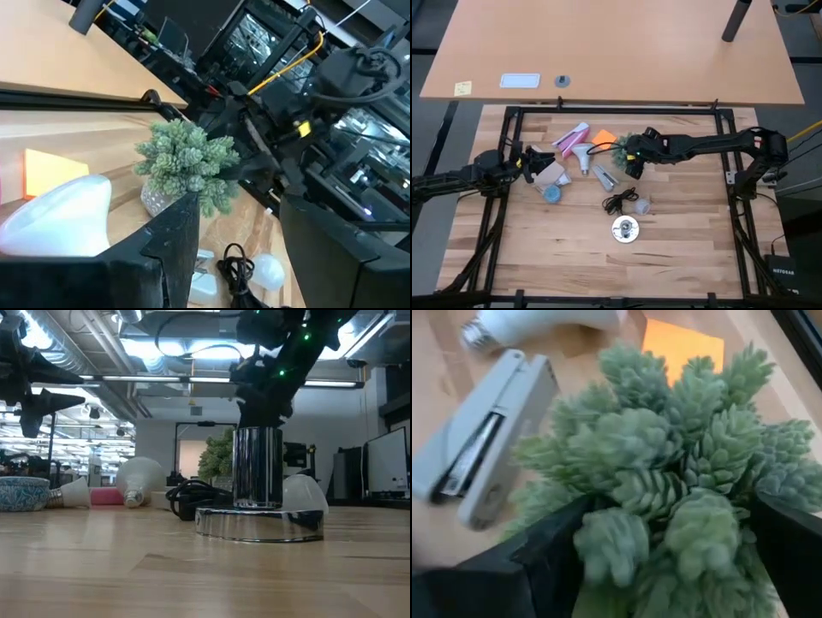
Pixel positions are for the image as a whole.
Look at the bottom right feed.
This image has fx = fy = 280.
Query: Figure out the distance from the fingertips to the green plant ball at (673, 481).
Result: My estimate: 0.016 metres.
